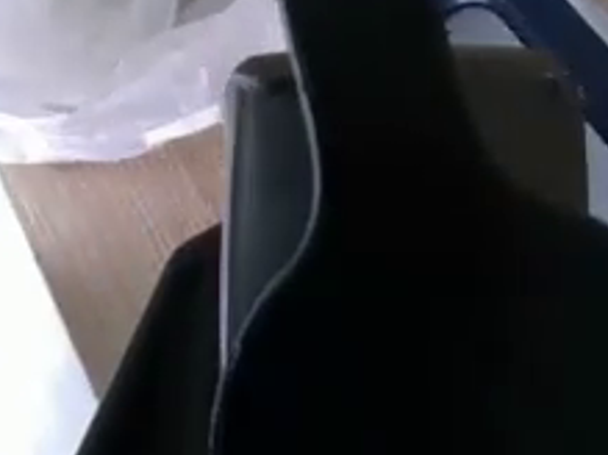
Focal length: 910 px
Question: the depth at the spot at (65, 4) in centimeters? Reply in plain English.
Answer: The depth of the spot at (65, 4) is 35.6 cm.

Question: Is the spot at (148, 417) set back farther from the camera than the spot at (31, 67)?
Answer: No.

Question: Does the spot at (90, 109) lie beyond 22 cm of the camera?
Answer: Yes.

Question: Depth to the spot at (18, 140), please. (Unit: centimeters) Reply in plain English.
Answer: The distance between the lens and the spot at (18, 140) is 35.3 cm.

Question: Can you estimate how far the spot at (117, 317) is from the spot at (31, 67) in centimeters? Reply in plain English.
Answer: The direct distance between the spot at (31, 67) and the spot at (117, 317) works out to 9.5 cm.

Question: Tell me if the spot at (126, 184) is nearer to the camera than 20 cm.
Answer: No.

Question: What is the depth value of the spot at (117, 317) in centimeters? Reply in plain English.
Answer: The spot at (117, 317) is at a depth of 32.8 cm.

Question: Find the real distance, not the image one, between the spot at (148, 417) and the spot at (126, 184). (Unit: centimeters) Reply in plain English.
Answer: The spot at (126, 184) lies at a distance from the spot at (148, 417) of about 25.4 cm.

